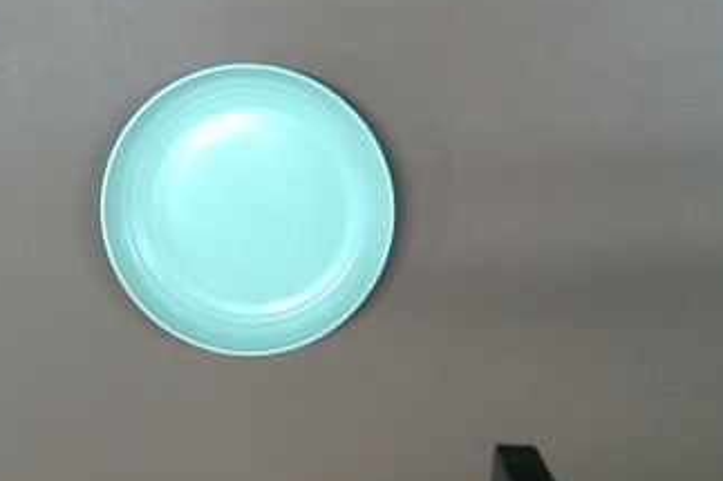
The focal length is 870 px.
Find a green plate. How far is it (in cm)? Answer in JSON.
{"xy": [249, 206], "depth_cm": 60.6}
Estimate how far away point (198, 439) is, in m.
0.63
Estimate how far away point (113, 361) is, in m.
0.63
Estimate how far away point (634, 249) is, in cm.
60.3
